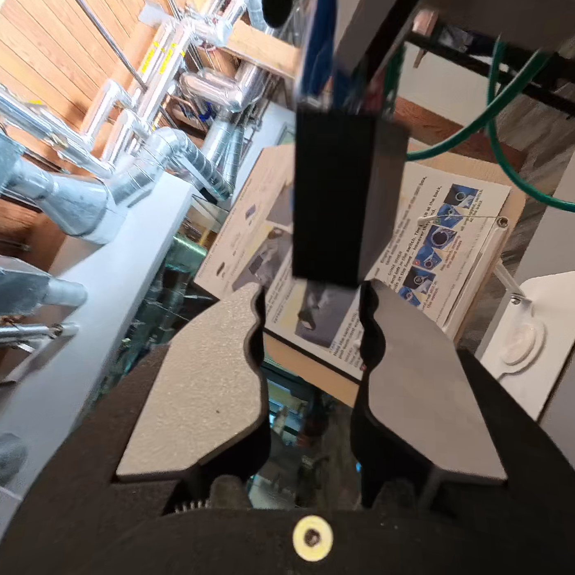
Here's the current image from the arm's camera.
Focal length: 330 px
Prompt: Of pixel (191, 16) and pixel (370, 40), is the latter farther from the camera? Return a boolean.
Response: False

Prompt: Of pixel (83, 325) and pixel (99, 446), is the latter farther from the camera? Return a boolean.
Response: False

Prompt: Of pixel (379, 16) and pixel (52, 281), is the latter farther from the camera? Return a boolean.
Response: True

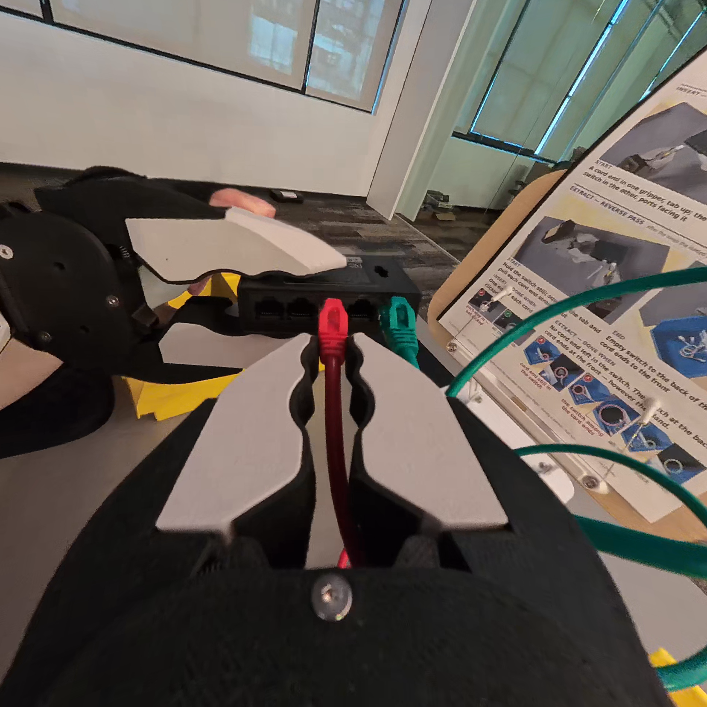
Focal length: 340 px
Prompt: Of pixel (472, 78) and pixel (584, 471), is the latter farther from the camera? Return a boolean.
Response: False

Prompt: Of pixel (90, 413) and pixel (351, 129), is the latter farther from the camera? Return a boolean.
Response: True

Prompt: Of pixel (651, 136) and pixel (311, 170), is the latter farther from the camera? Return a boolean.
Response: True

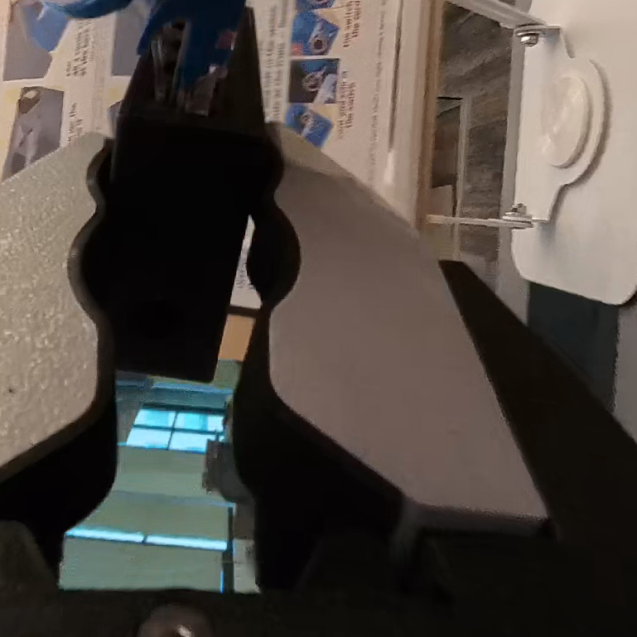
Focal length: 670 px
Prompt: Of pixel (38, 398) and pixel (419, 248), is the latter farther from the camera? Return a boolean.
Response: True

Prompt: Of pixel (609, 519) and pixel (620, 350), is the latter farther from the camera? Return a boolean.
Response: True

